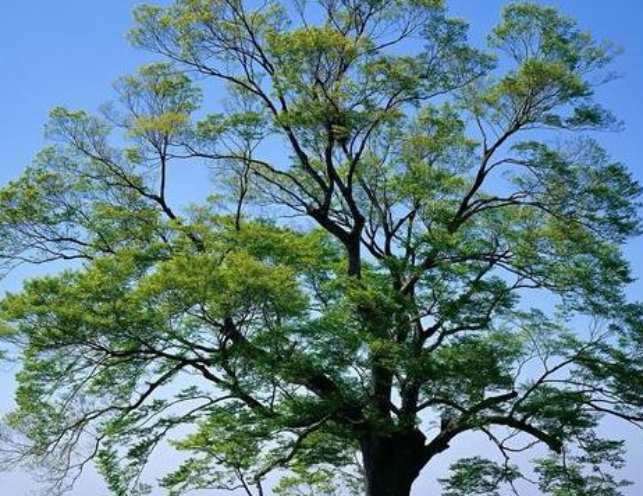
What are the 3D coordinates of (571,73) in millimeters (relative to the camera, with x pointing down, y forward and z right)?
(-3676, 17046, 5257)

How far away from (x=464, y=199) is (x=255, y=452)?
7035 mm

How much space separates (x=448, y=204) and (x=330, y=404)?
5.30 meters

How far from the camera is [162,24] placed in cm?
1803

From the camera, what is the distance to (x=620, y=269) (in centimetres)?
1689

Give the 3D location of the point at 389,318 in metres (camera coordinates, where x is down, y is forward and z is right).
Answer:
(1.34, 15.63, 1.29)

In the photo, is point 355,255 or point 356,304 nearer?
point 356,304

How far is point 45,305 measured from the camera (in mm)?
14507

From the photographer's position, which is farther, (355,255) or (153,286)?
(355,255)

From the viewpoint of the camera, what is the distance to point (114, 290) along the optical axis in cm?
1469

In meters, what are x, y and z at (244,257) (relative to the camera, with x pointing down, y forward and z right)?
(0.16, 14.18, -1.33)

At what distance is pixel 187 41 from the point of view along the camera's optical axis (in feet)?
59.1

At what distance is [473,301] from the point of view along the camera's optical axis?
53.9 feet

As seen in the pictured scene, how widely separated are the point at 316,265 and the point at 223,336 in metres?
2.49

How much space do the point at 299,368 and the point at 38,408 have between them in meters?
4.94

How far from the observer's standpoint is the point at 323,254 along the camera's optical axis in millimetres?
17652

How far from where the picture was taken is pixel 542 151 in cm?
1719

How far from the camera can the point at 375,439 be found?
17412 mm

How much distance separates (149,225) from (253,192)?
10.9ft

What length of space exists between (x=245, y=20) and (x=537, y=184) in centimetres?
729
